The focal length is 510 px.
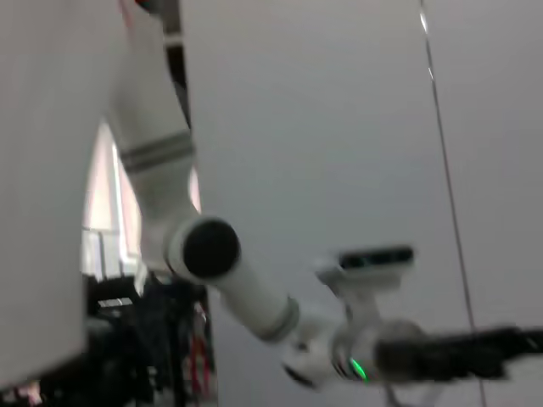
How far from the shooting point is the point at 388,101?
0.808 meters

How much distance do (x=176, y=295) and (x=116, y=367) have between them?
1260 mm

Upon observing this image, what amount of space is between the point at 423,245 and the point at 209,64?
47.1 centimetres

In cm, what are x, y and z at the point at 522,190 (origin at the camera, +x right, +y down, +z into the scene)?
(35.5, -2.1, 75.2)

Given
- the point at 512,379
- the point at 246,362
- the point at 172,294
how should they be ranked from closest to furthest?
the point at 512,379 < the point at 246,362 < the point at 172,294

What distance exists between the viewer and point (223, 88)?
878mm

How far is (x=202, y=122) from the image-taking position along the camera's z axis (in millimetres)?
880

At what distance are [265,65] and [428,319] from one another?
48.0 centimetres

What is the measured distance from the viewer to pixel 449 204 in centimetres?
77.1

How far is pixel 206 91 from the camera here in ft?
2.909

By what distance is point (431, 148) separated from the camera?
0.785 meters

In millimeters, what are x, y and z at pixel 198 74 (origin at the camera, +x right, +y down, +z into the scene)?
(-138, -228, 899)

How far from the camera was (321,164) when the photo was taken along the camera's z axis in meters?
0.820

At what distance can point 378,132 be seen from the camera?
80.5cm

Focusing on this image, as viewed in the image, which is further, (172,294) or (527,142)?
(172,294)

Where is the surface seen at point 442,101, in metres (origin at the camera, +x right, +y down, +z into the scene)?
(0.252, -0.158, 0.790)

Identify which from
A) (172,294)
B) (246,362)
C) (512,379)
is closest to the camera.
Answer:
(512,379)

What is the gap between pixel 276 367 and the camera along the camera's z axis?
816mm

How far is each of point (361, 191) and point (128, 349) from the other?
88.59 inches

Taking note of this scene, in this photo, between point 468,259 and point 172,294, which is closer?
point 468,259

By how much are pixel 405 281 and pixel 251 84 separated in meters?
0.407

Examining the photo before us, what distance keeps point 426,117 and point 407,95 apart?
0.046 metres
